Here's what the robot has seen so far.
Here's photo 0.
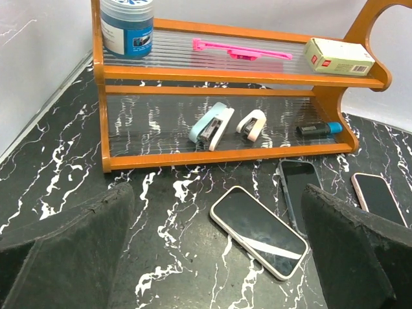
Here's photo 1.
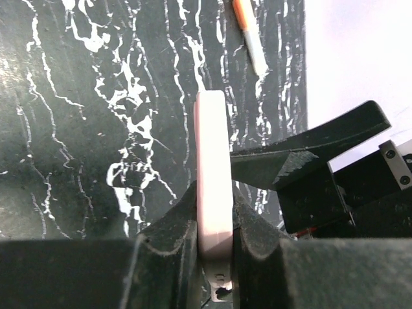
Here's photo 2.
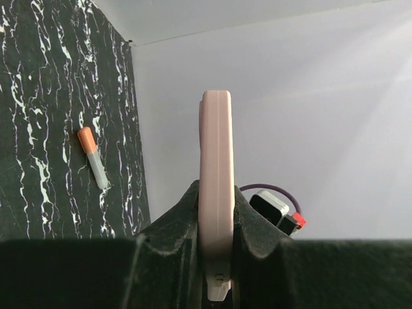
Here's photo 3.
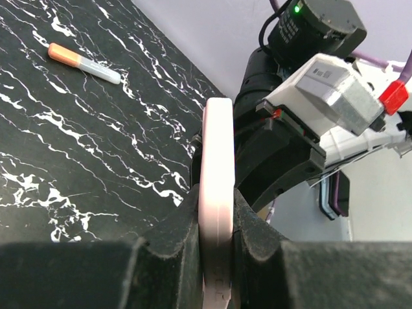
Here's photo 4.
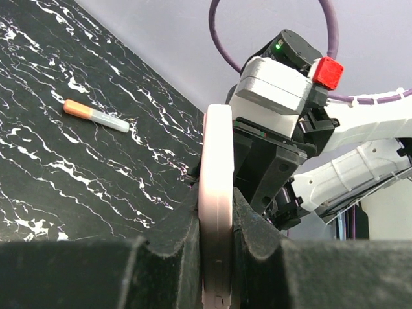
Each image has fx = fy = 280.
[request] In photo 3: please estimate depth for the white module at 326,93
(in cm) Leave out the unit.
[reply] 16.6
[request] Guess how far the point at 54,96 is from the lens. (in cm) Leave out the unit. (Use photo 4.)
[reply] 50.6
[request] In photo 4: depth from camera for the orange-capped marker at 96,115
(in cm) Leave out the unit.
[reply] 51.8
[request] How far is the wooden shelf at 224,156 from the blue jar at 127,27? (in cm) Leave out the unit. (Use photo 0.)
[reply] 24.3
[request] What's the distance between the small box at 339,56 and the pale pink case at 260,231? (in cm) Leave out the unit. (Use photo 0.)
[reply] 31.1
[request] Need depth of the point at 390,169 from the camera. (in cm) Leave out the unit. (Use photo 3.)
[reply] 265.8
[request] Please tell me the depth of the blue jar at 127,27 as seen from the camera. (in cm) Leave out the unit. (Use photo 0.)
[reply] 34.6
